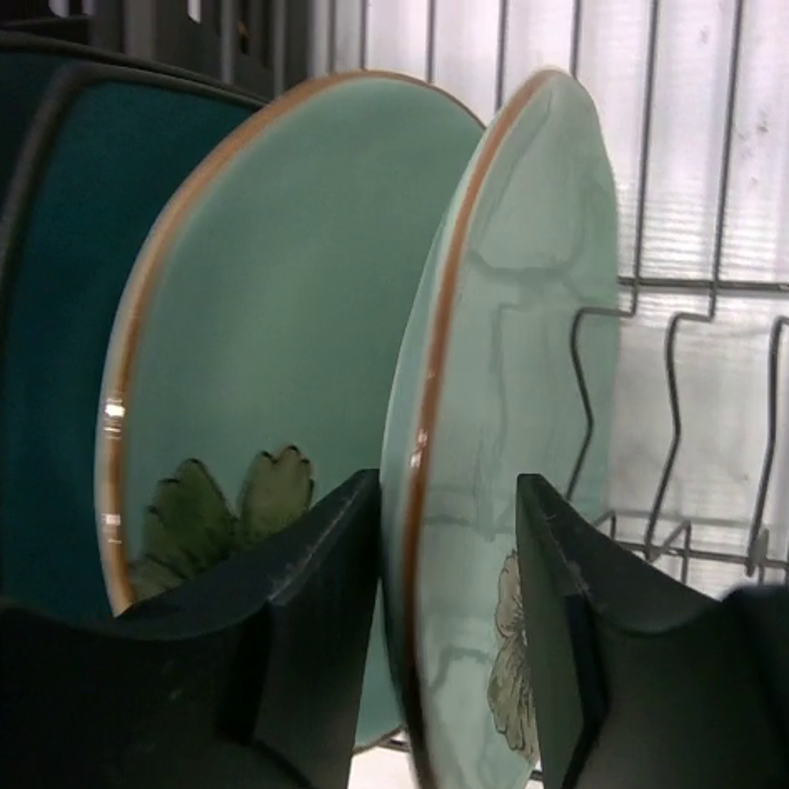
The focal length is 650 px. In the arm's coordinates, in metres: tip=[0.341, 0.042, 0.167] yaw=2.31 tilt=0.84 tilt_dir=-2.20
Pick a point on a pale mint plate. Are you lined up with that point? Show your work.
Pale mint plate: at (267, 367)
Where the gripper would land, going straight down: (451, 484)
Offset right in the picture ≈ -0.044 m
Offset up in the picture ≈ 0.026 m
Picture right, in the arm's axes = (cos(yaw), sin(yaw)) = (cos(2.31), sin(2.31)) = (-0.674, 0.739)
Picture up, in the arm's axes = (-sin(yaw), cos(yaw)) = (-0.739, -0.674)
Move = offset right · picture right + offset up · picture up = -0.044 · (-0.674, 0.739) + 0.026 · (-0.739, -0.674) = (0.010, -0.050) m
Target = tip + move = (0.341, 0.042) + (0.010, -0.050) = (0.351, -0.008) m
Distance to move = √(0.010² + (-0.050)²) = 0.051 m
Lined up (within 0.02 m)? 0.051 ≥ 0.02, so no
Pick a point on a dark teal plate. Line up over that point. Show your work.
Dark teal plate: at (39, 334)
Where the gripper would land, going straight down: (451, 484)
Offset right in the picture ≈ -0.076 m
Offset up in the picture ≈ 0.033 m
Picture right, in the arm's axes = (cos(yaw), sin(yaw)) = (cos(2.31), sin(2.31)) = (-0.674, 0.739)
Picture up, in the arm's axes = (-sin(yaw), cos(yaw)) = (-0.739, -0.674)
Move = offset right · picture right + offset up · picture up = -0.076 · (-0.674, 0.739) + 0.033 · (-0.739, -0.674) = (0.027, -0.078) m
Target = tip + move = (0.341, 0.042) + (0.027, -0.078) = (0.368, -0.036) m
Distance to move = √(0.027² + (-0.078)²) = 0.083 m
Lined up to begin with (within 0.02 m)? 0.083 ≥ 0.02, so no
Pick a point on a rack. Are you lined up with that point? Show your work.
Rack: at (733, 334)
Where the gripper would land, going straight down: (451, 484)
Offset right in the picture ≈ 0.082 m
Offset up in the picture ≈ 0.041 m
Picture right, in the arm's axes = (cos(yaw), sin(yaw)) = (cos(2.31), sin(2.31)) = (-0.674, 0.739)
Picture up, in the arm's axes = (-sin(yaw), cos(yaw)) = (-0.739, -0.674)
Move = offset right · picture right + offset up · picture up = 0.082 · (-0.674, 0.739) + 0.041 · (-0.739, -0.674) = (-0.086, 0.033) m
Target = tip + move = (0.341, 0.042) + (-0.086, 0.033) = (0.255, 0.075) m
Distance to move = √((-0.086)² + 0.033²) = 0.092 m
Lined up (within 0.02 m)? 0.092 ≥ 0.02, so no
